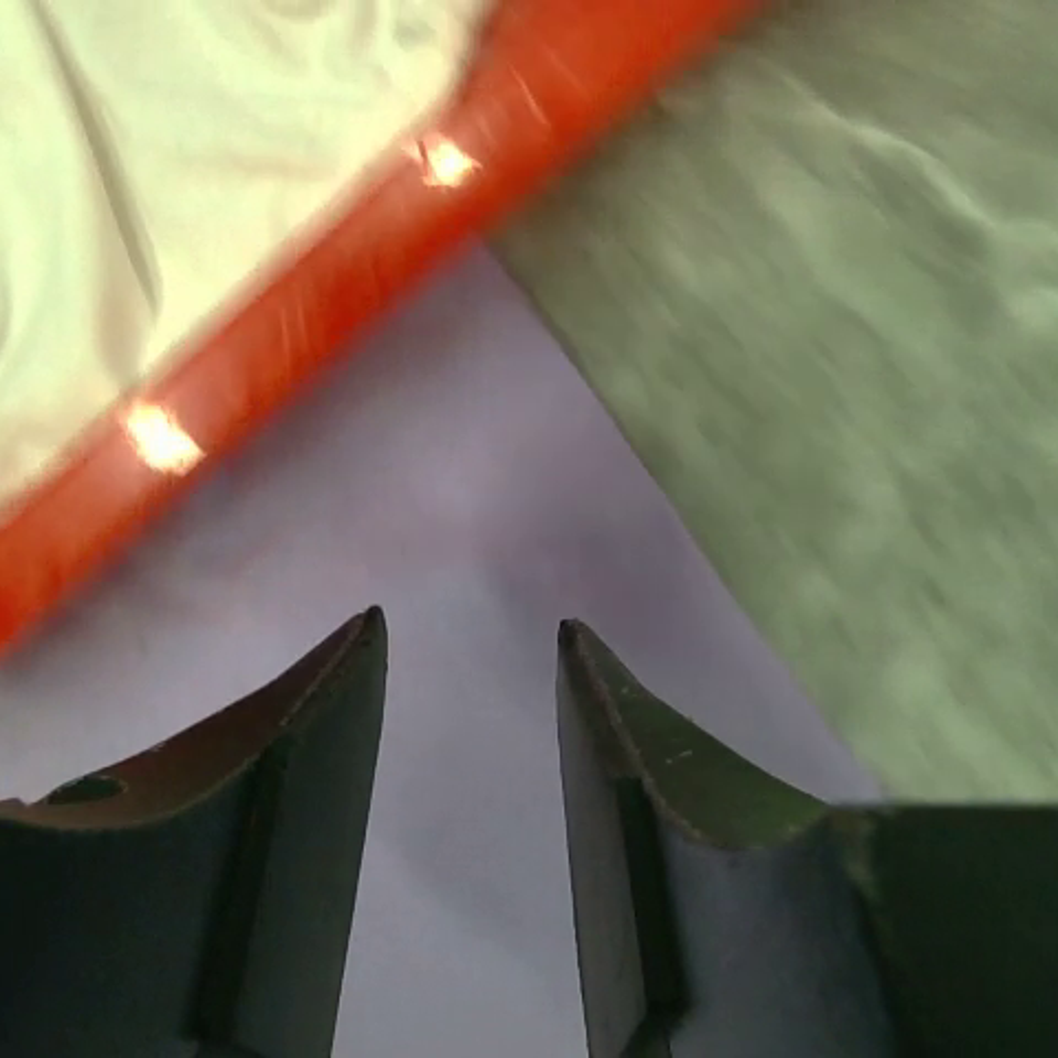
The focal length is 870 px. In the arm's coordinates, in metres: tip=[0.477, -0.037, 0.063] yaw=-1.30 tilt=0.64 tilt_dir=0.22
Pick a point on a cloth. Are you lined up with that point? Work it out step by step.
Cloth: pixel (45, 181)
Spot straight below the gripper: (472, 555)
Gap right in the image: about -0.082 m
Gap up in the image: about 0.079 m
Image right, in the arm's axes = (cos(yaw), sin(yaw)) = (cos(-1.30), sin(-1.30)) = (0.267, -0.964)
Image up, in the arm's axes = (-sin(yaw), cos(yaw)) = (0.964, 0.267)
Move = gap right * image right + gap up * image up = -0.082 * (0.267, -0.964) + 0.079 * (0.964, 0.267) = (0.054, 0.100) m
Goal = tip + move = (0.477, -0.037) + (0.054, 0.100) = (0.531, 0.063) m
Distance to move = sqrt(0.054^2 + 0.100^2) = 0.114 m
Lined up (within 0.02 m)? 0.114 >= 0.02, so no
